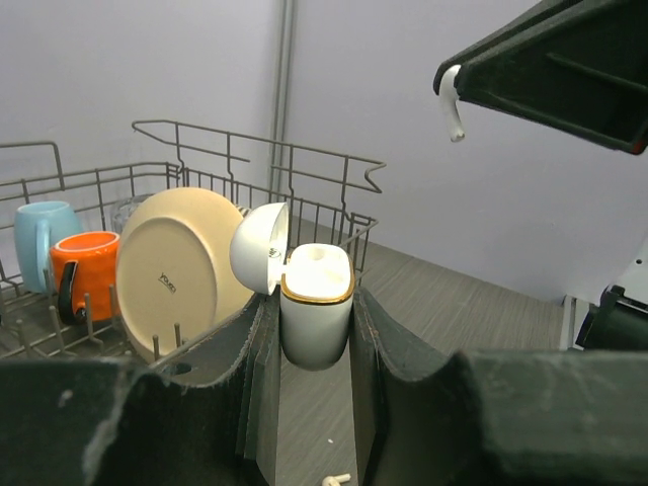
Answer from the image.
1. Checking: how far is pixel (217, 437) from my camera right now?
~2.2in
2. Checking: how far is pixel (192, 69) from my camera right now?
~29.7in
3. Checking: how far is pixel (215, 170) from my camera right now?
~34.3in
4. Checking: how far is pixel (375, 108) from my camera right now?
~34.2in
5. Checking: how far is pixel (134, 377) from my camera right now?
~1.4in
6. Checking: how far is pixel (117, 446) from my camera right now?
~1.3in
